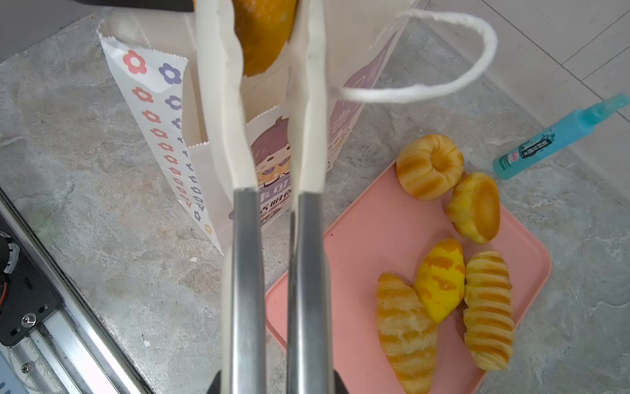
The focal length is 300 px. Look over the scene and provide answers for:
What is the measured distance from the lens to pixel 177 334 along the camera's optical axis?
0.36m

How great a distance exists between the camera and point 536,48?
1.857 feet

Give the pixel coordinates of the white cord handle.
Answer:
(489, 45)

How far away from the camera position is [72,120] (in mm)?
417

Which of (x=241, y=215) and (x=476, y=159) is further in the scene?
(x=476, y=159)

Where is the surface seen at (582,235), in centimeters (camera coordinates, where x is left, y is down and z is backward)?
(-42.4, 6.0, -54.6)

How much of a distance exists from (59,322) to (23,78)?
1.156 feet

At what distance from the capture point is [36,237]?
356 millimetres

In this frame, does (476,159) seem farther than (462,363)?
Yes

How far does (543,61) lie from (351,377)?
1.856 feet

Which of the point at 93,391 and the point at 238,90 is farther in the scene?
the point at 93,391

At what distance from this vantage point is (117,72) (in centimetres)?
18.9

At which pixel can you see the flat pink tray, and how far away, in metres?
[366, 228], 0.460 metres

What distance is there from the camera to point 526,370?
448 millimetres

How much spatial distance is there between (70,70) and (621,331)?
915mm

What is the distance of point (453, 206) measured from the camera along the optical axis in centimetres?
46.2

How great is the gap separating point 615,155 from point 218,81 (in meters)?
0.72

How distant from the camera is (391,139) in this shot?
52.7cm

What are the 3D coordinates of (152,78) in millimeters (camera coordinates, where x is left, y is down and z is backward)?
(105, -71, -188)
